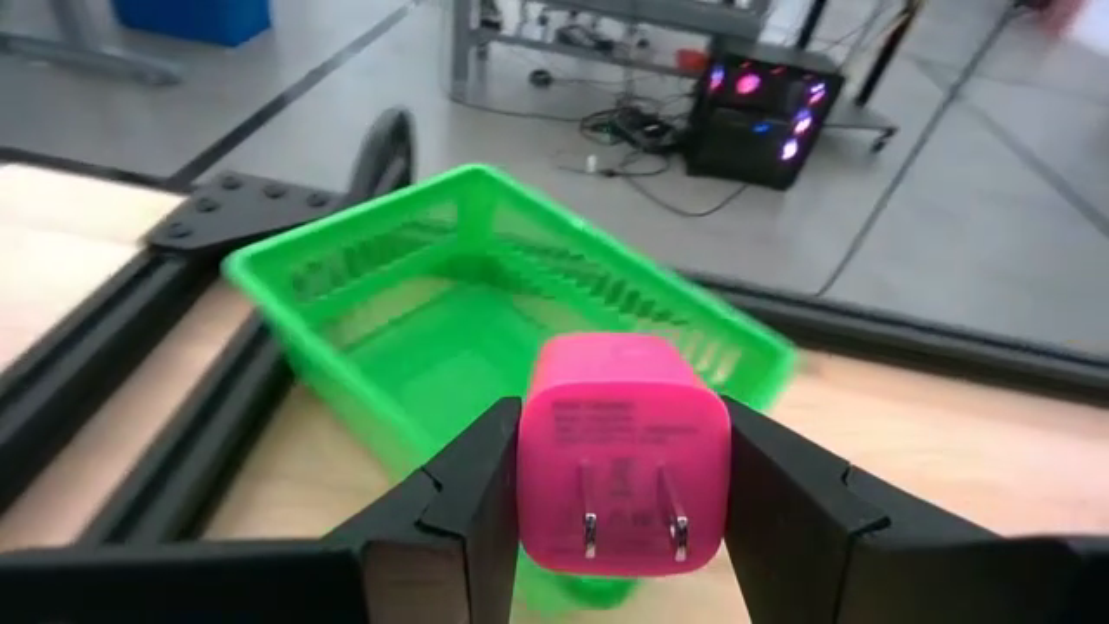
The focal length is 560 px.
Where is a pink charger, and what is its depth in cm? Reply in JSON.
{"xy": [622, 455], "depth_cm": 8.6}
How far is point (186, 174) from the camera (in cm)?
181.6
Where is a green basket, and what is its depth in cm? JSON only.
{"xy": [435, 286], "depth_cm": 25.1}
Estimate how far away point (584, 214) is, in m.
1.95
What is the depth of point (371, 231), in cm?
21.4
